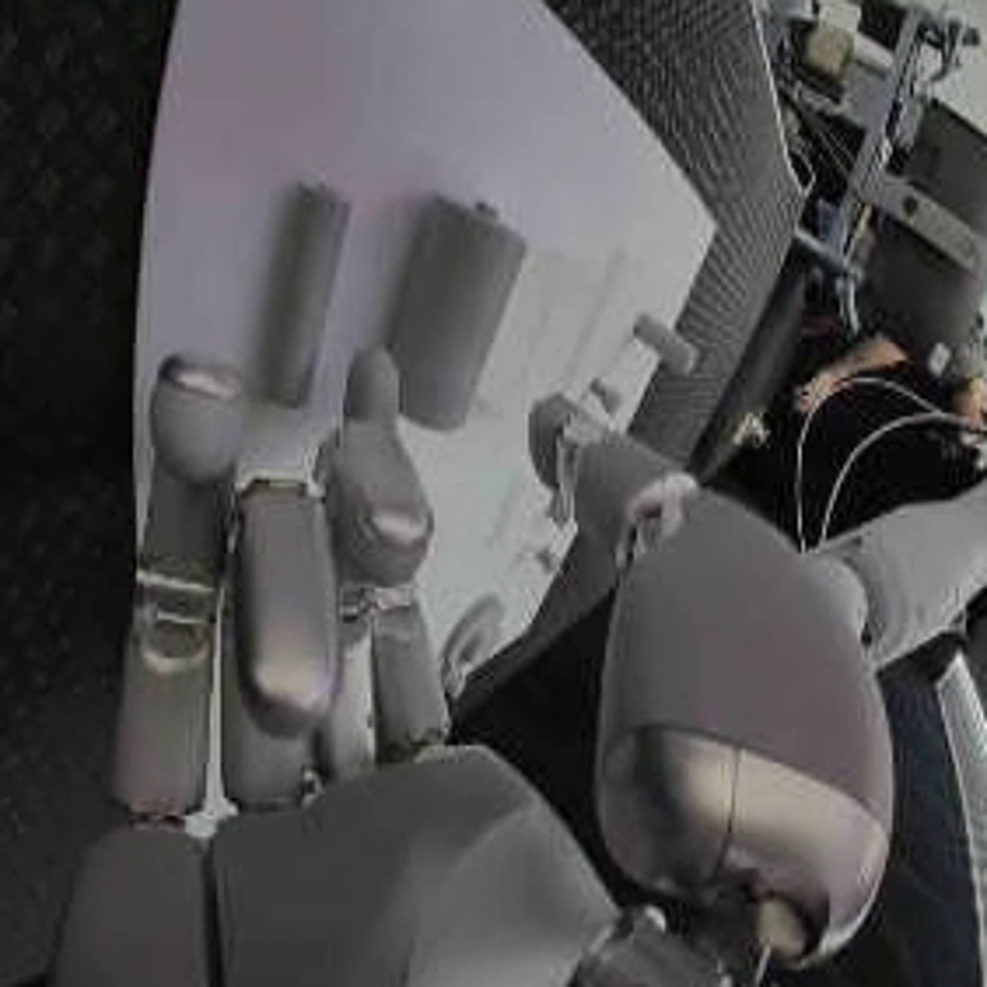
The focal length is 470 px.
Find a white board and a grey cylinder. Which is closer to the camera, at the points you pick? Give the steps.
White board: pixel (341, 26), depth ≈ 9.9 cm
Grey cylinder: pixel (463, 271), depth ≈ 13.8 cm
Depths: 9.9 < 13.8
Closer: white board
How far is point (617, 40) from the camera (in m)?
0.17
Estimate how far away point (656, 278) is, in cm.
29.4
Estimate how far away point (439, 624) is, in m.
0.33
